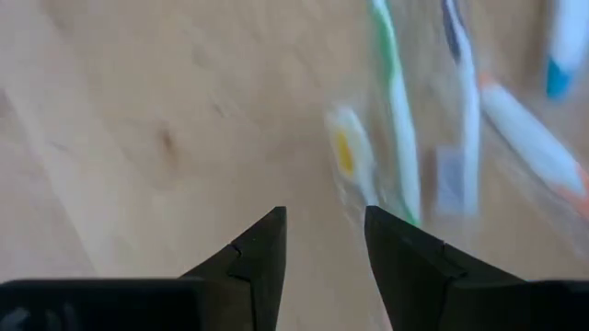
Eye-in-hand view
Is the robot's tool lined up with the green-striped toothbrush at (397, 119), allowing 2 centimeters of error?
Nope.

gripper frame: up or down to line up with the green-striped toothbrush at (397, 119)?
Up.

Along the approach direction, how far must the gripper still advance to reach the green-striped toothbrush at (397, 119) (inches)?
1.4 inches.

